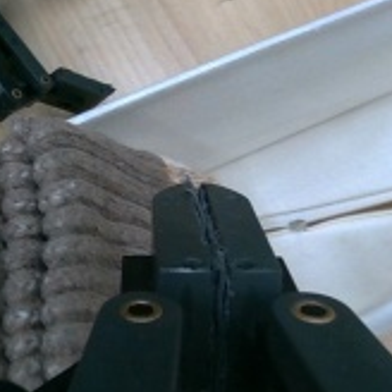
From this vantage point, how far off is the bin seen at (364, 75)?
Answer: roughly 26.5 cm
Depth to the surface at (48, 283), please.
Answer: roughly 11.3 cm
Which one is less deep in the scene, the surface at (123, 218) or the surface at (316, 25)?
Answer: the surface at (123, 218)
